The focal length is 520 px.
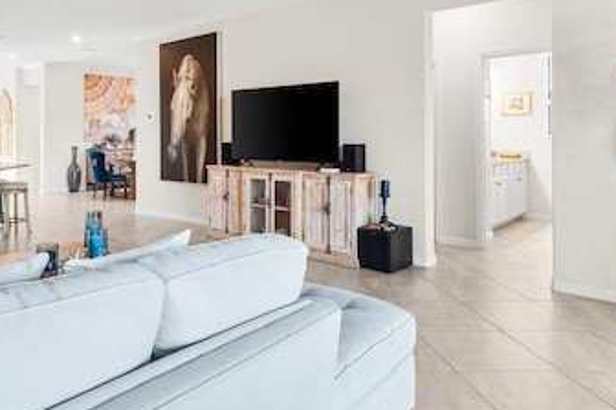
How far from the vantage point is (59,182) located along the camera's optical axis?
9.94 m

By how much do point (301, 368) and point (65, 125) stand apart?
32.7 ft

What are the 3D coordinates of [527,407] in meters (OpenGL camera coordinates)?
(0.92, -0.86, -2.57)

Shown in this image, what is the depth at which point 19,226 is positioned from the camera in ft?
21.1

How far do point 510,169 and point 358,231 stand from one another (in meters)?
3.17

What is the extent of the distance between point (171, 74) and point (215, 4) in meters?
1.53

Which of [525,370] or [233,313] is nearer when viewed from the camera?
[233,313]

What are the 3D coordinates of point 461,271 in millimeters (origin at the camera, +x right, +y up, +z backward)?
(1276, -543, -4854)

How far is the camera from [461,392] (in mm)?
2667

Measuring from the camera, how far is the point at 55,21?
5945 millimetres

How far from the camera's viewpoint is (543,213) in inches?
301

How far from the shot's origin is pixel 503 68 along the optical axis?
7.81 meters

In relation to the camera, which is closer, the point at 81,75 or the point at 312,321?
the point at 312,321

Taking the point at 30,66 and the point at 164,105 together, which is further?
the point at 30,66

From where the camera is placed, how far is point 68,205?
8306 millimetres

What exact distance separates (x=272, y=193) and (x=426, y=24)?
86.0 inches

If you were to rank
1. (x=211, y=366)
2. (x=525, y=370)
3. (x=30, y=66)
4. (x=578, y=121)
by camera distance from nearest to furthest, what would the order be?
(x=211, y=366)
(x=525, y=370)
(x=578, y=121)
(x=30, y=66)

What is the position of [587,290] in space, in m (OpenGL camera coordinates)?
(1.98, -0.58, -4.23)

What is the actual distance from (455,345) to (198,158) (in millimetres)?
4298

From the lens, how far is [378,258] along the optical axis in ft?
15.5

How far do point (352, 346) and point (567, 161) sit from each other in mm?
3024

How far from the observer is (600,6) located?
3886mm

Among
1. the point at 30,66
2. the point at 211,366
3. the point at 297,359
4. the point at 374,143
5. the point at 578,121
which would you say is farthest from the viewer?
the point at 30,66
